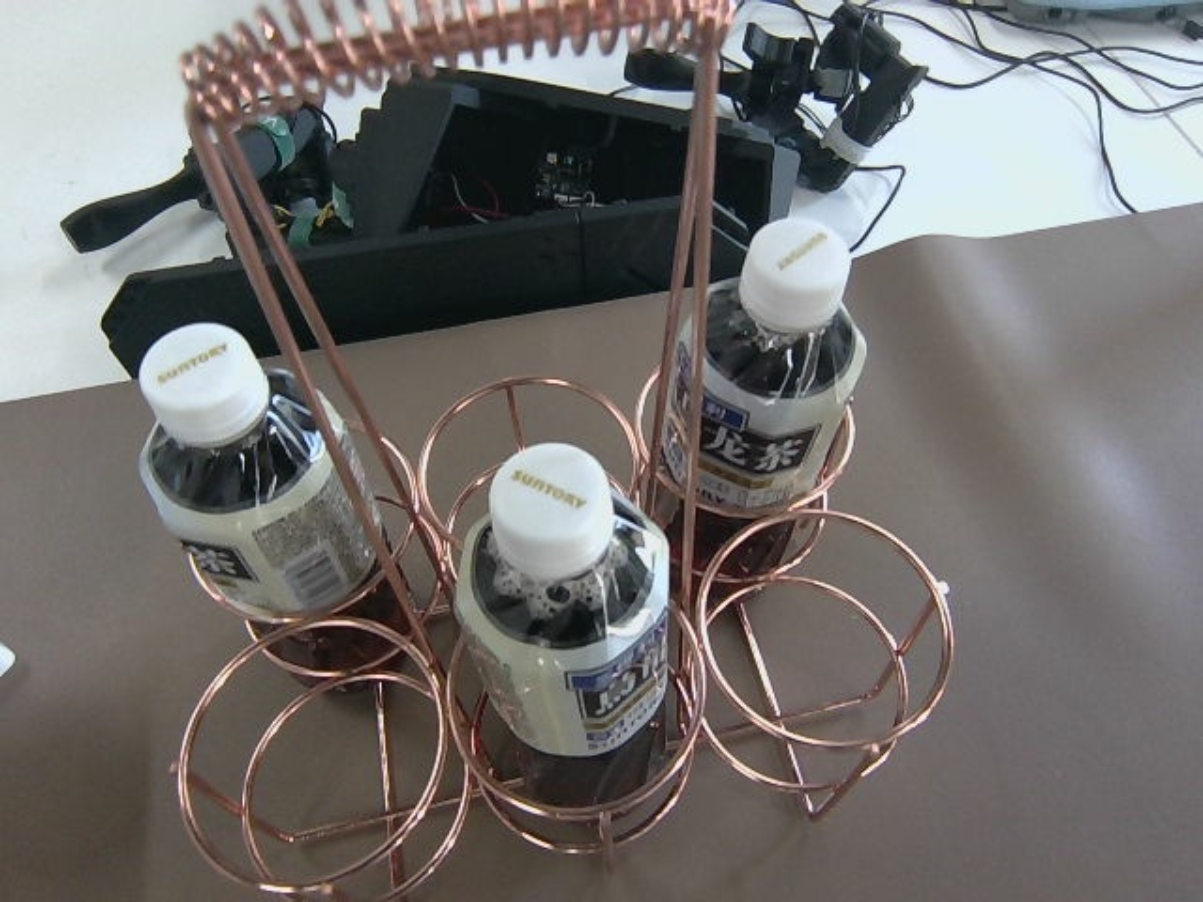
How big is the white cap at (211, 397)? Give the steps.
Actual span: about 3.4 cm
Edge pixels: (175, 329), (233, 438)
Span in the image = sqrt((233 - 175)^2 + (438 - 329)^2) = 123 px
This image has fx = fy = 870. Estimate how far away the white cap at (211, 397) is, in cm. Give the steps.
Depth = focal length * actual span / span in the image = 870 * 3.4 / 123 = 24.0 cm
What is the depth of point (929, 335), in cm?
51.6
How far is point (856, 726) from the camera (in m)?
0.40
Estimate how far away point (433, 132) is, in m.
0.51
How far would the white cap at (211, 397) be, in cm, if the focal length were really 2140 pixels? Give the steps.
Depth = focal length * actual span / span in the image = 2140 * 3.4 / 123 = 59.2 cm
